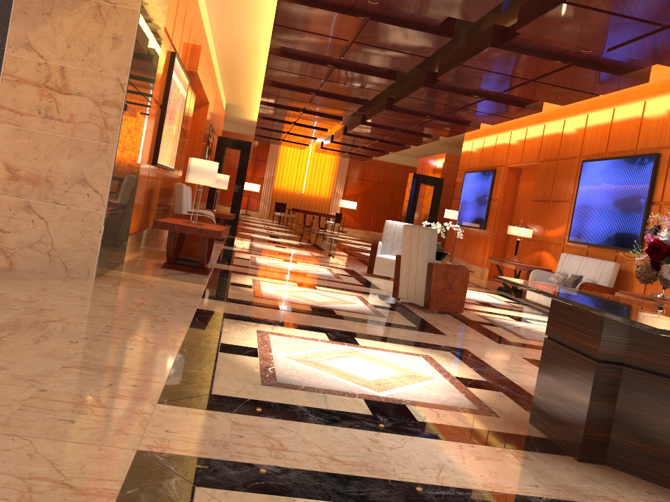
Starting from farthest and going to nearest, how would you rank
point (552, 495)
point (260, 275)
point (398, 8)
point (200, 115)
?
point (200, 115) > point (260, 275) > point (398, 8) > point (552, 495)

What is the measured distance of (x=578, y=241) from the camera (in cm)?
1058

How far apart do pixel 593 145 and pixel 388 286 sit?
4.56 m

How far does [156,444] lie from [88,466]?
302 millimetres

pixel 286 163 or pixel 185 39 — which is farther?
pixel 286 163

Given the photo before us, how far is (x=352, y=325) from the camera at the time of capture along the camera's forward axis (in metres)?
5.51

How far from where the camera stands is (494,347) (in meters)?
5.70

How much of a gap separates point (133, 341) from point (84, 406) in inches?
45.2

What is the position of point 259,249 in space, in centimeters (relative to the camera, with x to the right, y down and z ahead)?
(-141, -4, 1171)

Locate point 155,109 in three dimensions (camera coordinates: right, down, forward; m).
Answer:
(-2.13, -1.68, 7.28)

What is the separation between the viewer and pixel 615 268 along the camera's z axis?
30.1ft

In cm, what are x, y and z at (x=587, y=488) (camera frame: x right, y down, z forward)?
(107, 100, 270)

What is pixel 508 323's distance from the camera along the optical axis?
758 centimetres

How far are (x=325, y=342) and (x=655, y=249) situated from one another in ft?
7.64

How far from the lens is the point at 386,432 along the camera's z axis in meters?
2.94

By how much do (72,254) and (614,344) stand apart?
4374 mm

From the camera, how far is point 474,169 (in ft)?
52.8

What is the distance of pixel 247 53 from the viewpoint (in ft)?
46.6

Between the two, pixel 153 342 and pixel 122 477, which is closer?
pixel 122 477

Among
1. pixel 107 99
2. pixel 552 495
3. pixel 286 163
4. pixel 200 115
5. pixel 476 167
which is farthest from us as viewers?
pixel 286 163

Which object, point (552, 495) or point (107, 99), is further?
point (107, 99)

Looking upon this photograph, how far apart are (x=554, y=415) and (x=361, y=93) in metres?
9.46

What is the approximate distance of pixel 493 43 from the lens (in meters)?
7.57
